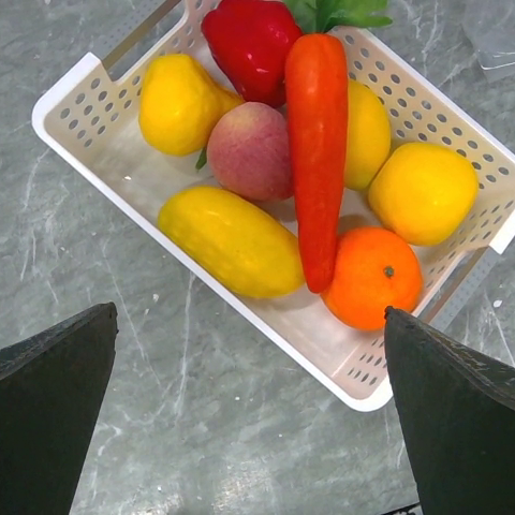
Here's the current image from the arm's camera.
**Reading the picture like a line of English text, which of the red pepper at x=251, y=31 or the orange at x=378, y=279 would you reach first?**
the red pepper

**Going sideways from the right border of the picture to the orange at x=378, y=279, would the path cross the red pepper at x=251, y=31's horizontal position?**
no

**After applying np.flipud to the image, which would appear lower, the orange at x=378, y=279 or the red pepper at x=251, y=31?**
the red pepper

